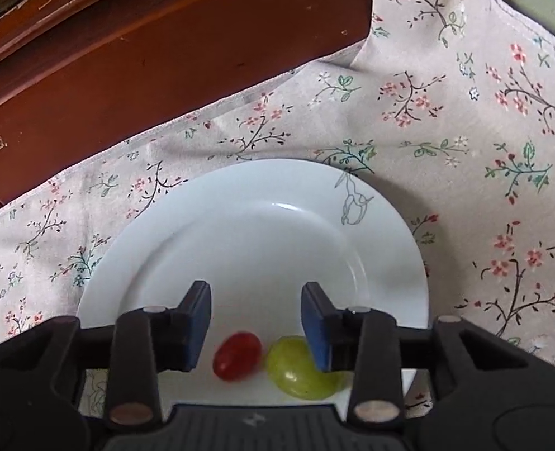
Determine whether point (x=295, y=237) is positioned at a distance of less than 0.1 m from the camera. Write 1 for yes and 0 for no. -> 0
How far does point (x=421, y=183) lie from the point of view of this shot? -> 0.234 m.
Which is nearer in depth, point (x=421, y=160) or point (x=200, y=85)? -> Point (x=421, y=160).
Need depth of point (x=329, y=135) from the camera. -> 0.287 m.
